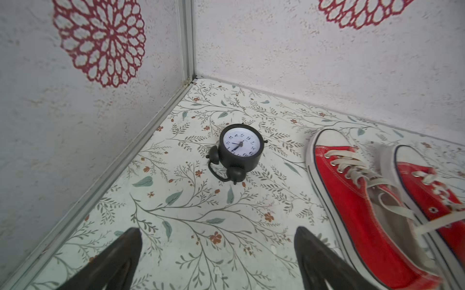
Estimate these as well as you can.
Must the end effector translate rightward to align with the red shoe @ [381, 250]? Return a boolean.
True
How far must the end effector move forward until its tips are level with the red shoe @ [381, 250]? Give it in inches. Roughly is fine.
2 inches.
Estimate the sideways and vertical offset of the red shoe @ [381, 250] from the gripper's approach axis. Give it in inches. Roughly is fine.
Right by 8 inches / down by 4 inches.
